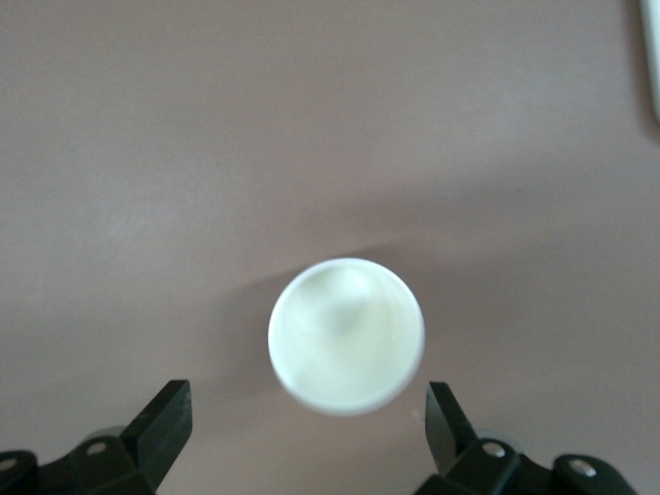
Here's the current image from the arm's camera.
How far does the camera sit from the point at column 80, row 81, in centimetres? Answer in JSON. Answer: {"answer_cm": 25.1}
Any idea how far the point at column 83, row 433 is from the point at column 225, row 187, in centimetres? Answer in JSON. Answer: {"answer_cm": 19.6}
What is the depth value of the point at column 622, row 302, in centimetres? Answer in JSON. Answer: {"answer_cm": 30.1}
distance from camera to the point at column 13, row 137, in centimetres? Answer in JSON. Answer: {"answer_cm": 25.1}
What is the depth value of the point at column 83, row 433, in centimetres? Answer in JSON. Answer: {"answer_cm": 27.3}
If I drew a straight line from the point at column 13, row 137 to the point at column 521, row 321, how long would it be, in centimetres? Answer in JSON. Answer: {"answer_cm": 36.6}
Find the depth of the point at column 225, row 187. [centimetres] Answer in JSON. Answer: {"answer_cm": 26.6}
